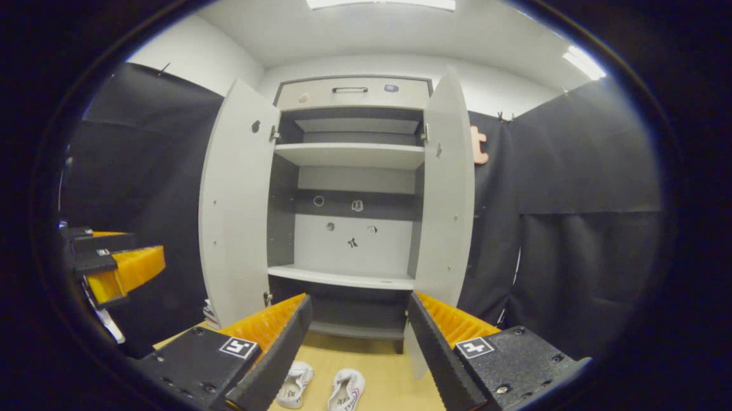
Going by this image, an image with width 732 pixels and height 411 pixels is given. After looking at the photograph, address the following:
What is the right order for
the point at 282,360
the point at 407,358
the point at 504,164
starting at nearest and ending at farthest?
the point at 282,360
the point at 407,358
the point at 504,164

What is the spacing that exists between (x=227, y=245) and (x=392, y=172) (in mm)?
676

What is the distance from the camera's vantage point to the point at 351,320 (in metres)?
0.61

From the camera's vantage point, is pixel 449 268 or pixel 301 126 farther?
pixel 301 126

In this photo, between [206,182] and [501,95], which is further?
[501,95]

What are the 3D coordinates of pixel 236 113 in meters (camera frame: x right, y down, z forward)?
(-0.299, -0.254, 0.357)

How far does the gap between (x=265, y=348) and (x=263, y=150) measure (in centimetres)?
57.5

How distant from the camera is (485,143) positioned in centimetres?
108.4

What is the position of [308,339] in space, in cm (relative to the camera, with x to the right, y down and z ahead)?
(-21.4, 57.4, 58.1)

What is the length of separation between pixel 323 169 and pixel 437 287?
2.277 feet

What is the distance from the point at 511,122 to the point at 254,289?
5.634ft

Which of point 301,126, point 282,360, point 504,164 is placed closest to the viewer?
point 282,360

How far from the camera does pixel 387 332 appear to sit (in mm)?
537

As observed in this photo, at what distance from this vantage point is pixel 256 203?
507 mm

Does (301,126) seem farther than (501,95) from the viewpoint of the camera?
No

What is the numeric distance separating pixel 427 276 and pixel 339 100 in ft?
2.08

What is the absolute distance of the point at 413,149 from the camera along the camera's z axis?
559 millimetres

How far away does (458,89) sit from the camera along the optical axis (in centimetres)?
30.5

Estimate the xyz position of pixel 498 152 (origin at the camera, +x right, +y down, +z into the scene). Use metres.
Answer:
(0.850, -0.401, 1.053)

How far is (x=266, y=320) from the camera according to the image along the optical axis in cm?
9.4

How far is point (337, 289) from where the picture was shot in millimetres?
840

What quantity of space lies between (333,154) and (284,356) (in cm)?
64.5

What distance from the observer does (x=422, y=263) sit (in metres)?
0.49
